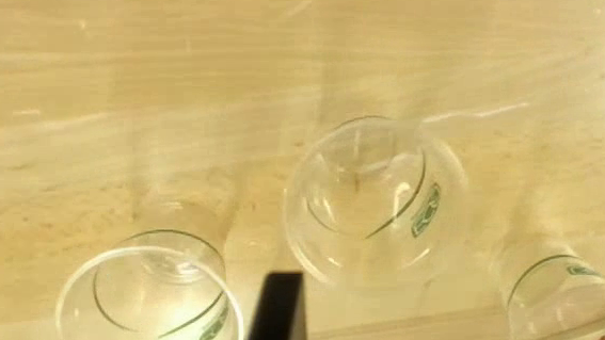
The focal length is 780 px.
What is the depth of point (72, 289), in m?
0.50
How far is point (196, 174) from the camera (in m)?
0.48
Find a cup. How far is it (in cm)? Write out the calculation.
Location: (376, 197)
Edges: (285, 201), (467, 201)
Apparent size = 467 - 285 = 182 px
True size ≈ 11.9 cm
Depth = focal length × true size / apparent size = 780 × 11.9 / 182 = 51.0 cm
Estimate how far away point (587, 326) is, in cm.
56.5
